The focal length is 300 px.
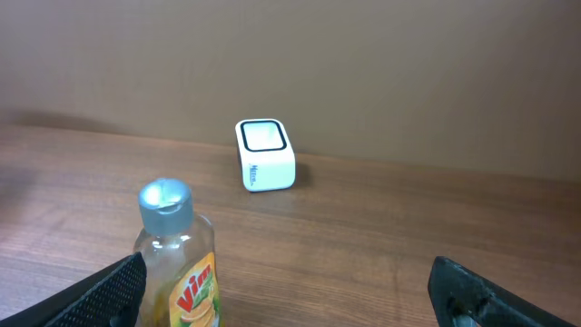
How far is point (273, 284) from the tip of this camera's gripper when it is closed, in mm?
249

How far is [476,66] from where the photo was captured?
20.14 inches

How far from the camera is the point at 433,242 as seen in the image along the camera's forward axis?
394 mm

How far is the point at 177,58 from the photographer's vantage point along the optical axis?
603 mm

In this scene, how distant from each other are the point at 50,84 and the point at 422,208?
84.6 centimetres

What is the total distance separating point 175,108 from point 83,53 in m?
0.230

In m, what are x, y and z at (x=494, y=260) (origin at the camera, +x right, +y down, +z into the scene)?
(0.262, 0.123, 0.369)

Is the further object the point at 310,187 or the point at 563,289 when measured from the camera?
the point at 310,187

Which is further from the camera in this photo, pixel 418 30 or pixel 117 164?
pixel 117 164

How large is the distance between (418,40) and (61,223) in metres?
0.626

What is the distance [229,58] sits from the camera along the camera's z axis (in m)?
0.584

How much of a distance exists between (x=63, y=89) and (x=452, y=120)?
0.859 metres

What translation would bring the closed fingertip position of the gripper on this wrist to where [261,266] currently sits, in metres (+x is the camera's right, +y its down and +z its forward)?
(-0.030, 0.087, 0.251)

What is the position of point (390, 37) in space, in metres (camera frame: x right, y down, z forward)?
(0.182, -0.220, 0.516)

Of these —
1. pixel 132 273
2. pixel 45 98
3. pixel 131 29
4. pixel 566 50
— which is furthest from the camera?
pixel 45 98

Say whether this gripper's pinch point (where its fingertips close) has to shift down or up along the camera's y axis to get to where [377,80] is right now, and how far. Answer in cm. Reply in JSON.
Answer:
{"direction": "up", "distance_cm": 19.0}

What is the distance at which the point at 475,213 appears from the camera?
0.463 m

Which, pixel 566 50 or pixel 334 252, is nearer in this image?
pixel 334 252

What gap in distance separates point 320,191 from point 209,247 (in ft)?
1.052

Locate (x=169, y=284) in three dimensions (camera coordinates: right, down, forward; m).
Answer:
(-0.077, 0.079, 0.190)

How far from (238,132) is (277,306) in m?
0.311

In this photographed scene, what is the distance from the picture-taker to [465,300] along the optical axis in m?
0.076

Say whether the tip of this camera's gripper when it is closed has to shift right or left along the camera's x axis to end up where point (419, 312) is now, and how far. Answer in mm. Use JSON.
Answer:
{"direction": "right", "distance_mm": 135}

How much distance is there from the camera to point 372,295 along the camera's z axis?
0.314m

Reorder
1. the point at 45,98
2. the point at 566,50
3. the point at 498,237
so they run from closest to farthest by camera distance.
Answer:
the point at 498,237
the point at 566,50
the point at 45,98

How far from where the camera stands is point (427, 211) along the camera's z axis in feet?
1.510

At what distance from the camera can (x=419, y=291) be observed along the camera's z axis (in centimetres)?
32.1
